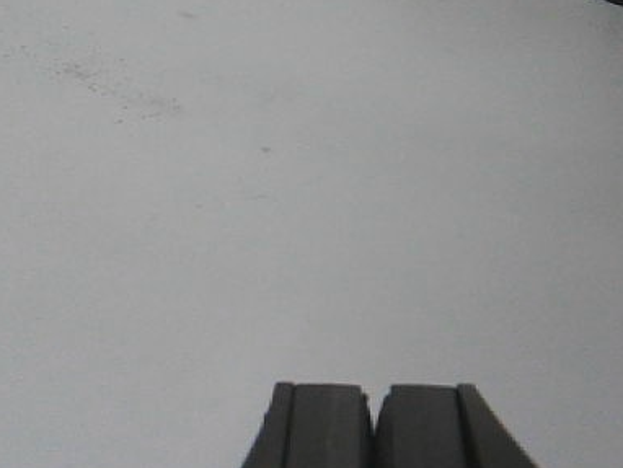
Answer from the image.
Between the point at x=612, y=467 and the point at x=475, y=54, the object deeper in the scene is the point at x=475, y=54.
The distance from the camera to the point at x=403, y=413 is 15 centimeters.
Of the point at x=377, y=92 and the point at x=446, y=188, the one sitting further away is the point at x=377, y=92.
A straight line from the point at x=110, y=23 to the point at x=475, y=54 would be 103 centimeters long.
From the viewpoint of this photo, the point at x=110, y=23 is 222 centimeters away.
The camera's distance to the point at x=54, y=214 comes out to 156 centimeters.
